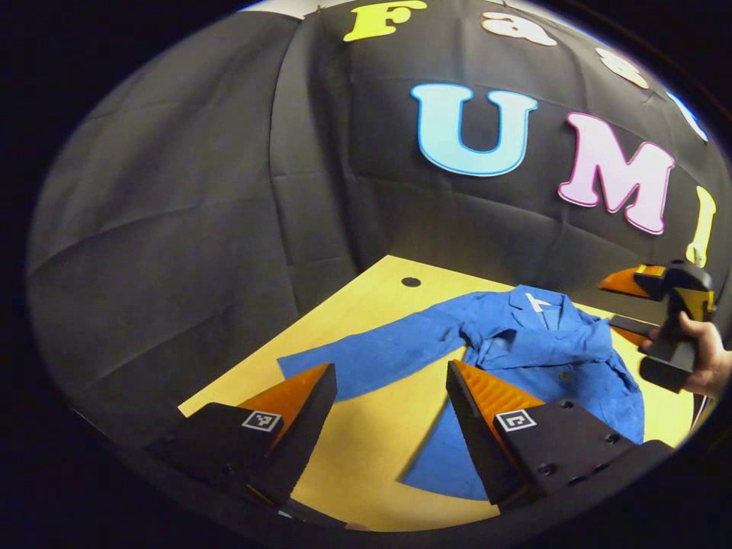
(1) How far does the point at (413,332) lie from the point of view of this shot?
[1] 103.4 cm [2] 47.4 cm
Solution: 2
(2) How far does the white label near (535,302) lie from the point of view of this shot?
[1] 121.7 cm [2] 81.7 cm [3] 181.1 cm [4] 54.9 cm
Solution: 4
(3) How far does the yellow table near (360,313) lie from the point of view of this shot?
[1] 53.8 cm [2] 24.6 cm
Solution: 1
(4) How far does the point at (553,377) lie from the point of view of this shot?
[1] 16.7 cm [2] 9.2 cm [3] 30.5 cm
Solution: 3
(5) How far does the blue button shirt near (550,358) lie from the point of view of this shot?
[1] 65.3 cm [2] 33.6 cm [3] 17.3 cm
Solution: 2
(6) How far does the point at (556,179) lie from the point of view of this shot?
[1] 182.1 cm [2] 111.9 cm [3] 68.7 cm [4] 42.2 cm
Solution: 4
